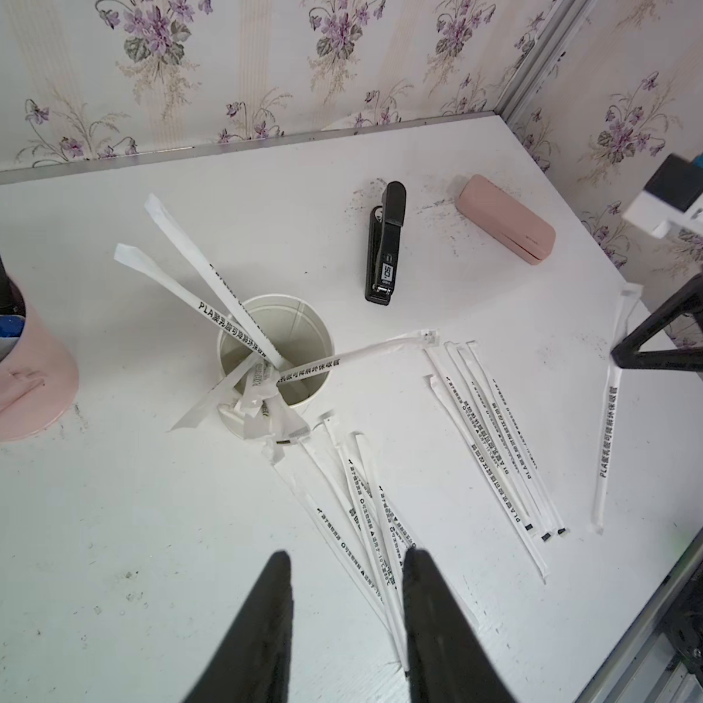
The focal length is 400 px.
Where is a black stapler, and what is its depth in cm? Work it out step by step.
Location: (386, 218)
Endpoints: (375, 302), (391, 181)
Apparent span = √((391 − 375)² + (302 − 181)²) = 122 px
True span ≈ 15.1 cm
Distance from the camera = focal length × true span / apparent span = 400 × 15.1 / 122 = 49.5 cm
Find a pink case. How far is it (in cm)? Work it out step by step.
Location: (488, 206)
Endpoints: (464, 188), (550, 252)
Apparent span = √((550 − 464)² + (252 − 188)²) = 107 px
True span ≈ 16.3 cm
Distance from the camera = focal length × true span / apparent span = 400 × 16.3 / 107 = 60.9 cm
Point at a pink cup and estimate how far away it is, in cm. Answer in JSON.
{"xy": [19, 396], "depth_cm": 28.2}
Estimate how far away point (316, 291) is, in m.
0.48
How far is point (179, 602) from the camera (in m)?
0.32
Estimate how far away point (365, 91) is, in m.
0.62
